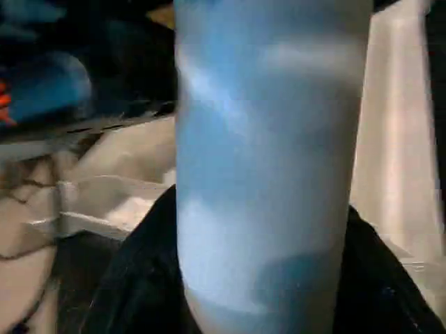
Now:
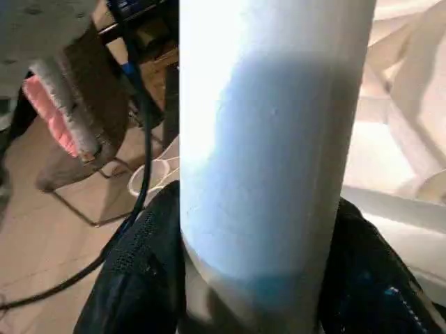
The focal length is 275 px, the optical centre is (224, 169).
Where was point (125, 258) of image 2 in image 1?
on the gripper
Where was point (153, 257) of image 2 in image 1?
on the gripper
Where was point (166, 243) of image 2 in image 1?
on the gripper
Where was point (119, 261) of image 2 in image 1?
on the gripper
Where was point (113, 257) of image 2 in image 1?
on the gripper
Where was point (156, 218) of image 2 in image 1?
on the gripper
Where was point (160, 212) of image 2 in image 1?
on the gripper
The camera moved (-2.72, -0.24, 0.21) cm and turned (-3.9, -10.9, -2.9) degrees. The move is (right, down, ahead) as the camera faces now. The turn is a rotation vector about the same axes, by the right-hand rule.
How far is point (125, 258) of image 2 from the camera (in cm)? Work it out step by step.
In image 1: it moves with the camera, so can't triangulate
Estimated depth: about 6.4 cm
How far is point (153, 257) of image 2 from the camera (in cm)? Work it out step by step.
In image 1: it moves with the camera, so can't triangulate
Estimated depth: about 6.7 cm
